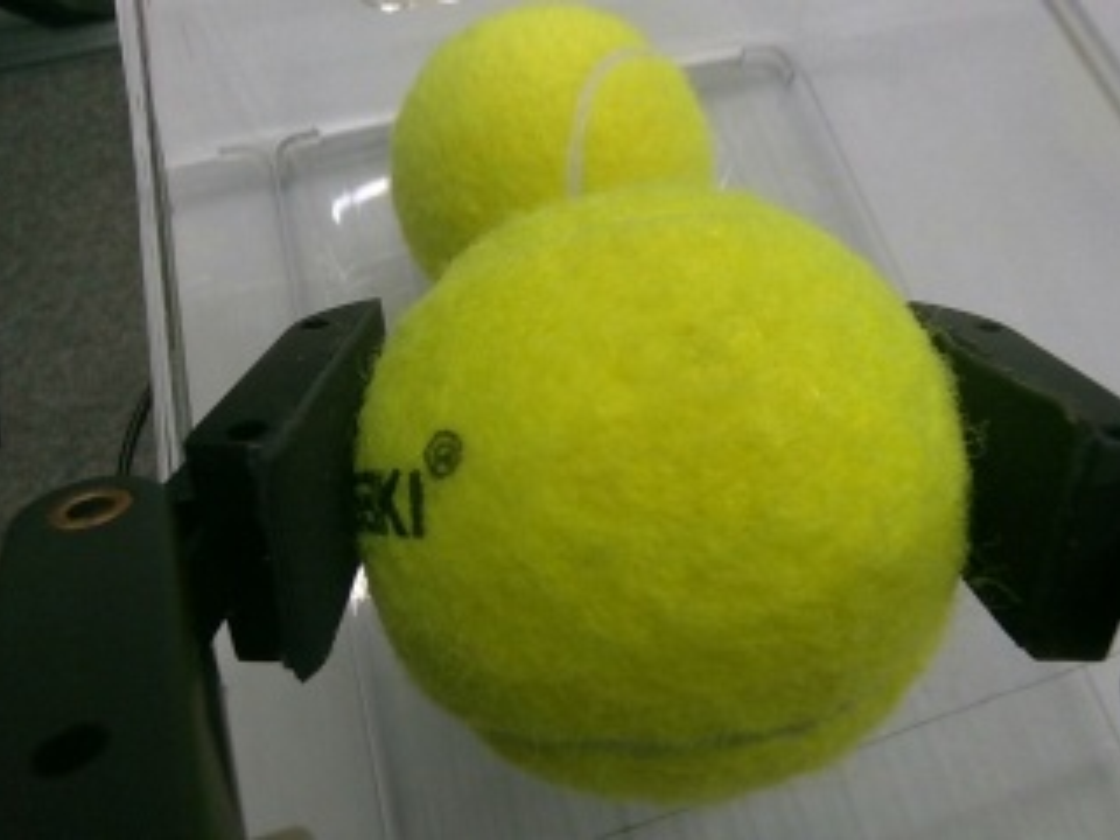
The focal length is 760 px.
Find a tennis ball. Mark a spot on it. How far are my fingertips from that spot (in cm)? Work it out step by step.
Where the fingertips would meet: pixel (624, 387), depth ≈ 10.8 cm
Tennis ball: pixel (659, 481), depth ≈ 6.9 cm
Ahead = object depth - fingertip depth = 6.9 - 10.8 = -3.9 cm
Right of the fingertips ≈ 0.2 cm
Down from the fingertips ≈ 1.0 cm
Distance = sqrt(ahead^2 + right^2 + down^2) = sqrt((-3.9)^2 + 0.2^2 + 1.0^2) = 4.0 cm
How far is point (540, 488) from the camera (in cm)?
7.1
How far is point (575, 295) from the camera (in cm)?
7.6
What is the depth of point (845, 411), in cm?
7.1
